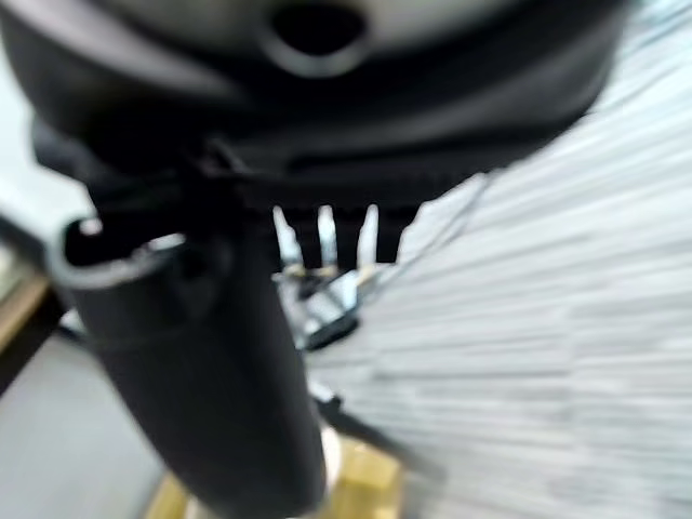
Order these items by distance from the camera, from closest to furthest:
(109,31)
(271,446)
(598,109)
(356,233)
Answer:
(109,31) < (271,446) < (356,233) < (598,109)

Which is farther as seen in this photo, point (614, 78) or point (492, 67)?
point (614, 78)

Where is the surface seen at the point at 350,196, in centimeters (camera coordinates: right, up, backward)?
(0.1, 1.5, -6.4)

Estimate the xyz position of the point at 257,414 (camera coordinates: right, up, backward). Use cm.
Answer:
(-1.8, -3.0, -6.8)

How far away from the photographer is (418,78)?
4.4 cm

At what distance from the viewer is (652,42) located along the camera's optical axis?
77.1cm

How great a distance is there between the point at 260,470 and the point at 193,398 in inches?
1.05

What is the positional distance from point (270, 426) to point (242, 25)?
0.071m

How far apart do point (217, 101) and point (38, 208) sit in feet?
1.229

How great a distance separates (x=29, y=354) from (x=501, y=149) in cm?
37.8

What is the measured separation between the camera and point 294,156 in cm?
5.1

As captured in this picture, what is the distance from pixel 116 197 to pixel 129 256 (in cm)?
1.2

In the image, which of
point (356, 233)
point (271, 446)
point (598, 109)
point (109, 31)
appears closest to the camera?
point (109, 31)

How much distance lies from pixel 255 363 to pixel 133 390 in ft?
0.073

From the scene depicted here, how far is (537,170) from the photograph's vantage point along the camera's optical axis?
2.682ft

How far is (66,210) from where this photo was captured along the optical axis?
330mm

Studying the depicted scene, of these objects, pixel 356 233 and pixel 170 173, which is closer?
pixel 170 173

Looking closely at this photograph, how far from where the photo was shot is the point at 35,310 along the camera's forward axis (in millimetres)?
255

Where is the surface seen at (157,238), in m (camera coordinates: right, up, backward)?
(-0.035, 0.006, -0.060)

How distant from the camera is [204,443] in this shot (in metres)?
0.067

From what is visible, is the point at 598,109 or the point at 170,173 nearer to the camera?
the point at 170,173

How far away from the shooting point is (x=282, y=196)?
0.064 metres

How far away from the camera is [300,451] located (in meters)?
0.078
